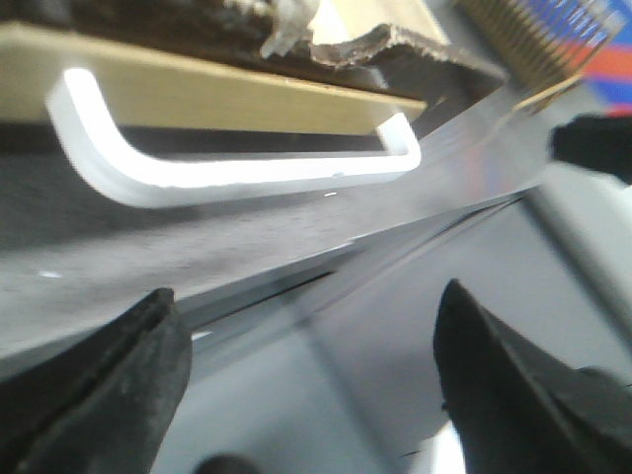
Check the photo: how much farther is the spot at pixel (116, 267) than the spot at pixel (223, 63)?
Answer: 4.8 inches
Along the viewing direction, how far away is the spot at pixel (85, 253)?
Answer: 9.9 inches
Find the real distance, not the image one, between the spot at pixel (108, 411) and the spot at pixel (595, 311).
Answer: 37.1 inches
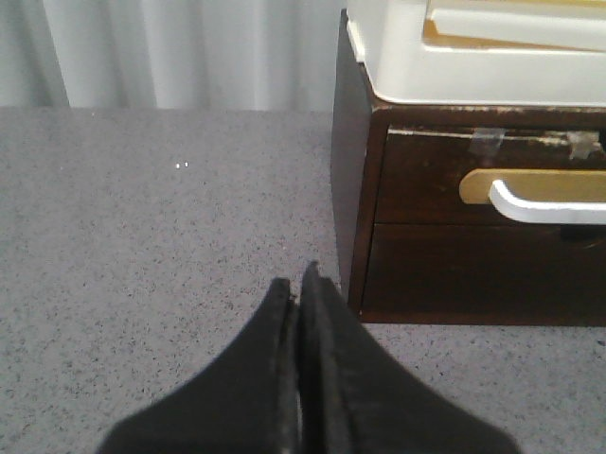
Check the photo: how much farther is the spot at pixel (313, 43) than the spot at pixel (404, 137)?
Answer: 15.9 inches
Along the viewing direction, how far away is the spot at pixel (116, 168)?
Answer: 24.2 inches
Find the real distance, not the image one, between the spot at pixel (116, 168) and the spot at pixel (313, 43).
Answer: 13.4 inches
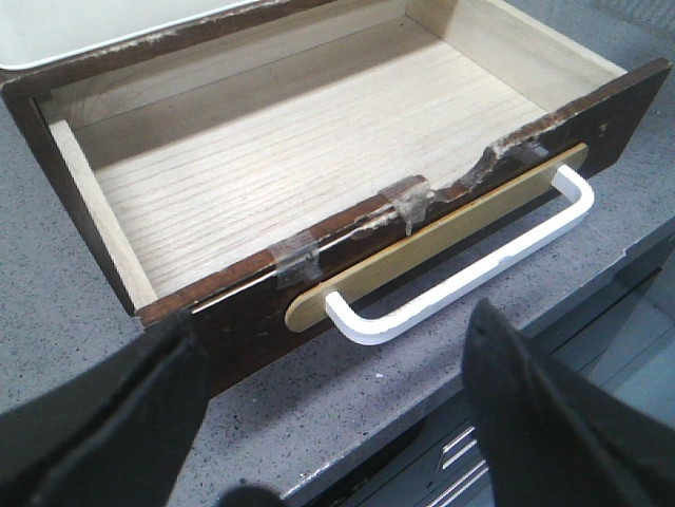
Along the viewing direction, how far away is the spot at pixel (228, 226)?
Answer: 12.8 inches
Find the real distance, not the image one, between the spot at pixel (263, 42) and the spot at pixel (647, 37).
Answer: 20.7 inches
